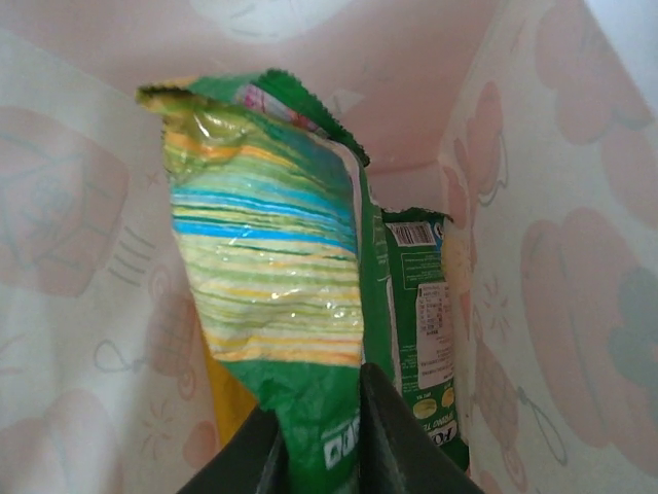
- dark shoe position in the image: not in the image
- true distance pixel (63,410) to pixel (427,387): 17.9 cm
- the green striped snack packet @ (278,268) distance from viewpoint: 6.9 cm
